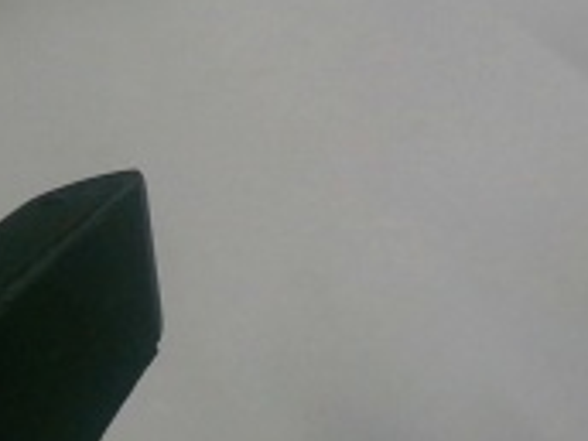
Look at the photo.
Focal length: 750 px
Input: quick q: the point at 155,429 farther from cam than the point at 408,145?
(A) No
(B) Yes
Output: A
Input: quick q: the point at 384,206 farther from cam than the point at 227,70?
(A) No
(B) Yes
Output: A
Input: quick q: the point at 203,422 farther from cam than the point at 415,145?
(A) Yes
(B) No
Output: B
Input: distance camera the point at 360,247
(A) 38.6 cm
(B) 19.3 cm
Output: B
